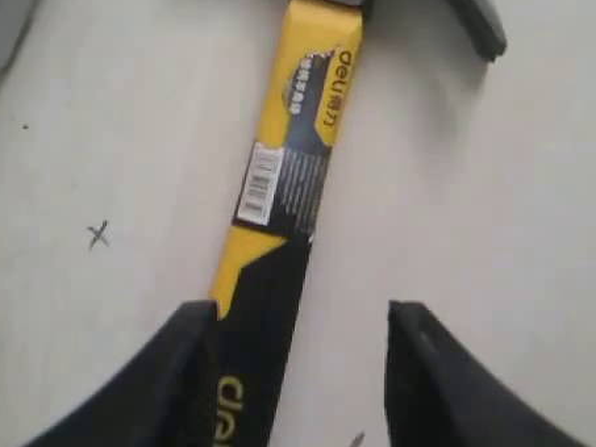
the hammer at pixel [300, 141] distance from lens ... 18.4 cm
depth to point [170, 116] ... 20.5 cm
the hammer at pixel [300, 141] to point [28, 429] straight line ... 12.8 cm
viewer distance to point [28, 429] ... 21.4 cm
